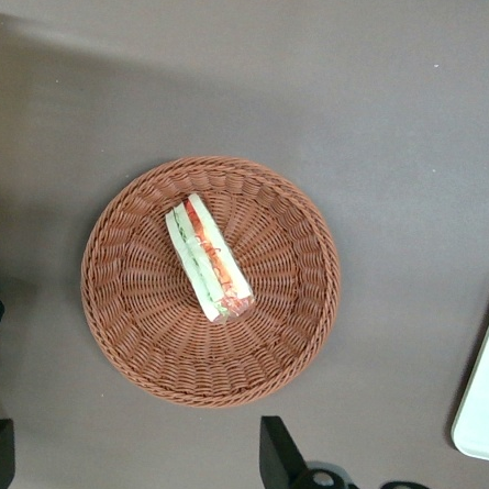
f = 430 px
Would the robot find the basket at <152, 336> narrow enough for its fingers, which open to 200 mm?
No

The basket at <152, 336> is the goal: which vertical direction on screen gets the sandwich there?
Down

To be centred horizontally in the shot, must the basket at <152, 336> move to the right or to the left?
Right

